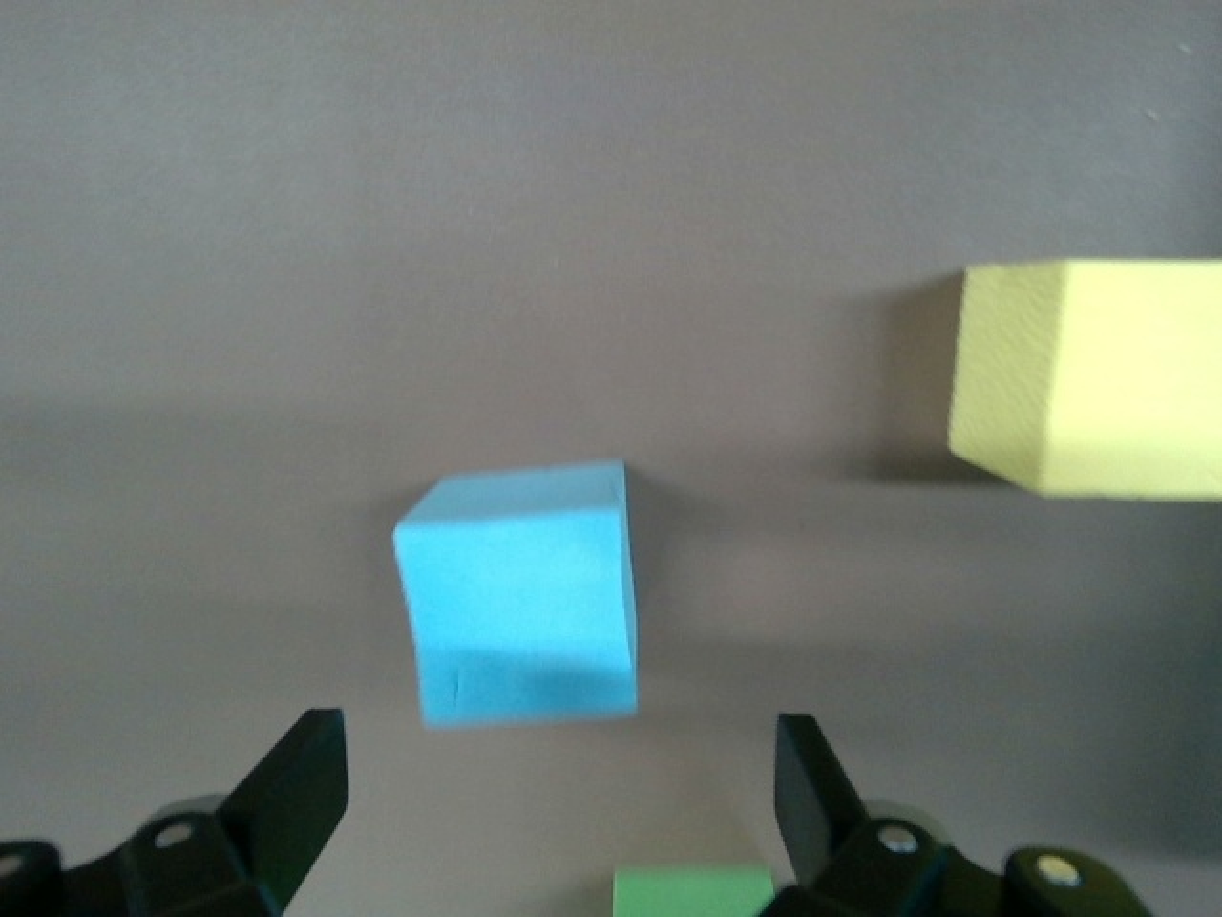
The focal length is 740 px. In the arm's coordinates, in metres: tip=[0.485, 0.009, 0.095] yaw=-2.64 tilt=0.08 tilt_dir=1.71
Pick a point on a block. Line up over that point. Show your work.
Block: pixel (522, 593)
Where the gripper would land: (577, 661)
Error right in the image ~ -0.013 m
Error up in the image ~ 0.020 m
Image right, in the arm's axes = (cos(yaw), sin(yaw)) = (cos(-2.64), sin(-2.64)) = (-0.877, -0.481)
Image up, in the arm's axes = (-sin(yaw), cos(yaw)) = (0.481, -0.877)
Move = error right * image right + error up * image up = -0.013 * (-0.877, -0.481) + 0.020 * (0.481, -0.877) = (0.021, -0.011) m
New position = tip + move = (0.485, 0.009) + (0.021, -0.011) = (0.506, -0.002) m
Distance to move = sqrt(0.021**2 + (-0.011)**2) = 0.024 m
Lined up before moving (within 0.02 m)? 0.024 >= 0.02, so no
